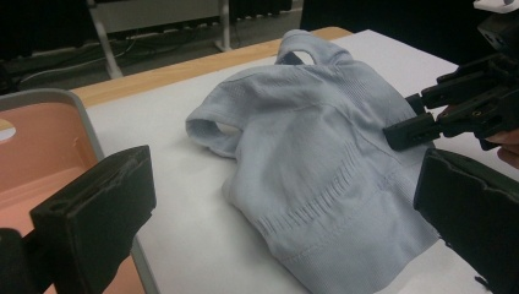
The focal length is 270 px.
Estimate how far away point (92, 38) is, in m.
1.747
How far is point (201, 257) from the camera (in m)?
0.215
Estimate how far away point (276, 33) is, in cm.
221.1
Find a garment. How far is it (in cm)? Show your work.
Position in the image: (318, 147)
Endpoints: (249, 68), (408, 261)
Size in the image = √((408 − 249)² + (261 − 68)²) = 250 px
True size ≈ 21.4 cm
Distance = focal length × true size ÷ size in the image = 270 × 21.4 ÷ 250 = 23.1 cm
